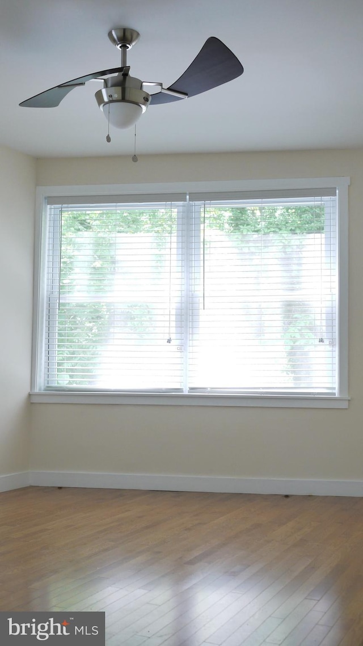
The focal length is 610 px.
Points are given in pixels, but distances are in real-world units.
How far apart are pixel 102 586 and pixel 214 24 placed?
2760 millimetres

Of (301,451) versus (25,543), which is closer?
(25,543)

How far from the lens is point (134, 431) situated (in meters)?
5.11

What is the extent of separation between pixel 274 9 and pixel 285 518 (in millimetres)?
3071

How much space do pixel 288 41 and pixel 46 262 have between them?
293 cm

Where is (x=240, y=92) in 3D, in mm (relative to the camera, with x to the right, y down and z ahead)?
(370, -1452, 3863)

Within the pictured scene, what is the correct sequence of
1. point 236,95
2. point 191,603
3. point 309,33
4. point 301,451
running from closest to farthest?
point 191,603
point 309,33
point 236,95
point 301,451

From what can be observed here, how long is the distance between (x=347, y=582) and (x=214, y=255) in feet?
9.59

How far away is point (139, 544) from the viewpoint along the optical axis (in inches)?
137

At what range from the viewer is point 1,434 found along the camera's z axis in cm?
495

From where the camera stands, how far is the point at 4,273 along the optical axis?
16.5 feet

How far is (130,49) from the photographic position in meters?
3.24

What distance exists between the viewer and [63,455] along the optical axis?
5.20 metres

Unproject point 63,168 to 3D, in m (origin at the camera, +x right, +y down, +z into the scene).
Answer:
(-1.03, -1.35, 5.35)

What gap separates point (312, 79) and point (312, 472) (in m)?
2.92

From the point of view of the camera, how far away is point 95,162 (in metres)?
5.29

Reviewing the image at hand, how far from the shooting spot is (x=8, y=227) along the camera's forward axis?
5051mm

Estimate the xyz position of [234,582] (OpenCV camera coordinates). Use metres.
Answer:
(0.25, 1.23, 2.92)

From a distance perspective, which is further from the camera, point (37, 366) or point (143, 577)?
point (37, 366)

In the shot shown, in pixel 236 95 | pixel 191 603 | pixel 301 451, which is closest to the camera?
pixel 191 603

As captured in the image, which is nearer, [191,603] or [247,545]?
[191,603]

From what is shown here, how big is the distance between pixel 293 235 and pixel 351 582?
9.55ft

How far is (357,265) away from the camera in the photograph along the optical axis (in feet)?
16.1
